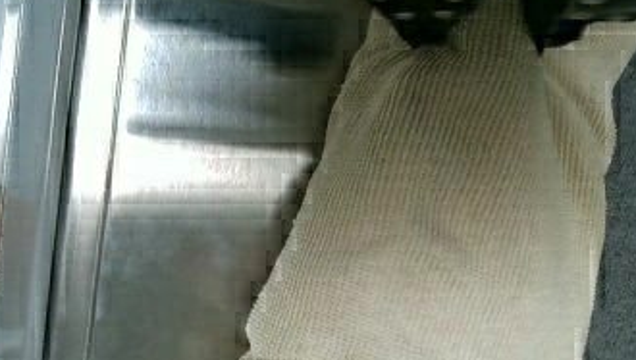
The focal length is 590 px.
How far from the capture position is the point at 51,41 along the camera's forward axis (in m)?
0.177

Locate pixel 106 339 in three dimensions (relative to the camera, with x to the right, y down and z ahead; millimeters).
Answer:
(-64, 49, 189)

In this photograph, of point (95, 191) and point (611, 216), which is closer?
point (95, 191)

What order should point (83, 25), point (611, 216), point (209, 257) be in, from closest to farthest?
point (83, 25) < point (209, 257) < point (611, 216)

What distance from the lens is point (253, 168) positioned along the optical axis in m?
0.199

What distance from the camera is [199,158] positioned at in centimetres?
19.2

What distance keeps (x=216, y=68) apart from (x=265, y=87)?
0.66 inches

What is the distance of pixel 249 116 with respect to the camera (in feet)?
0.642

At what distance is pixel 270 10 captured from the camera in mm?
193

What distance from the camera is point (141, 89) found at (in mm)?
181

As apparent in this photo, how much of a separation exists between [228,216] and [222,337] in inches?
1.64

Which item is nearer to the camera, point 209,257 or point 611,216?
point 209,257

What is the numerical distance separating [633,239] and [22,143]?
0.348 m

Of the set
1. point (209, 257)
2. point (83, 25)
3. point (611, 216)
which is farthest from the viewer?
point (611, 216)

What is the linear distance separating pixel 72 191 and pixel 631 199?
346 mm

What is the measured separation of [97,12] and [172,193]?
2.25 inches

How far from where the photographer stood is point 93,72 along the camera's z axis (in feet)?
0.580

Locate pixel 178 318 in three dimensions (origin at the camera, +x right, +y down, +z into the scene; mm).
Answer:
(-45, 45, 197)

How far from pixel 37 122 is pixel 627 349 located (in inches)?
13.07

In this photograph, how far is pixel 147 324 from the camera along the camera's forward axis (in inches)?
7.59

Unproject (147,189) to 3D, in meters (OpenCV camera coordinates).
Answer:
(-0.052, 0.003, 0.187)

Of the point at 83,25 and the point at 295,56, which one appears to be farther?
the point at 295,56

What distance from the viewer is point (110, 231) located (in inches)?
7.27
